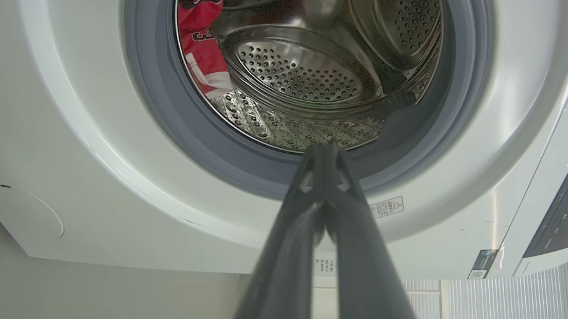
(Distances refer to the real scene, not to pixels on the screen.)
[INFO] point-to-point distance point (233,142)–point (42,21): 8.8 inches
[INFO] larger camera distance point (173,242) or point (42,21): point (173,242)
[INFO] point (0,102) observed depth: 14.1 inches
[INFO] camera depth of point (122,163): 15.7 inches
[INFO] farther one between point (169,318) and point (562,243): point (169,318)
